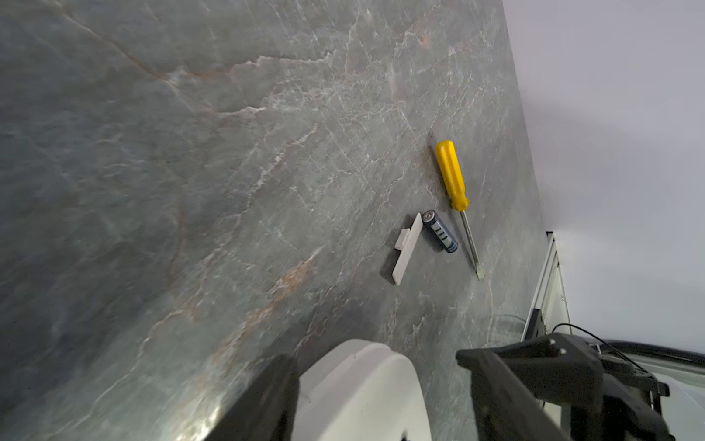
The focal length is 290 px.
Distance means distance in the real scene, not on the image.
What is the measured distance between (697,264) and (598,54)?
1.297ft

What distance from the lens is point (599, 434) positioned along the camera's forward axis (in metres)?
0.150

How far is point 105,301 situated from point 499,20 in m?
0.548

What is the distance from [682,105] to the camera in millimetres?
382

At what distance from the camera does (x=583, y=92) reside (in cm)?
44.2

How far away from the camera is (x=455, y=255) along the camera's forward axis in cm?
29.0

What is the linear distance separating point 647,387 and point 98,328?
455 mm

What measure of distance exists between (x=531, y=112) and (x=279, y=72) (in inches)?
19.97

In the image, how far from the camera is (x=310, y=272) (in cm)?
17.2

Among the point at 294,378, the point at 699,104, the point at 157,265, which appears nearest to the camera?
the point at 294,378

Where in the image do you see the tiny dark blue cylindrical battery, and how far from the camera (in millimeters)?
(439, 231), 251 millimeters

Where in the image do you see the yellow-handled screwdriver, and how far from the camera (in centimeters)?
(451,174), 26.3 centimeters

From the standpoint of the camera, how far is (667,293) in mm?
522

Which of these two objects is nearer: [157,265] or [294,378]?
[294,378]

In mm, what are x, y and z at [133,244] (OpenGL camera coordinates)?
(-81, -8, -119)

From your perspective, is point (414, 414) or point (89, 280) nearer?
point (89, 280)

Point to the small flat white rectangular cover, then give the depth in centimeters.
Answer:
(405, 255), 22.9 centimeters

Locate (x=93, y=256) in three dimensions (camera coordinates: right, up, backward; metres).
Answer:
(-0.089, -0.011, -0.112)

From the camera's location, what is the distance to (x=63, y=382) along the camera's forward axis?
0.107 metres

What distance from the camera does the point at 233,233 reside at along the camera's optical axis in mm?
144
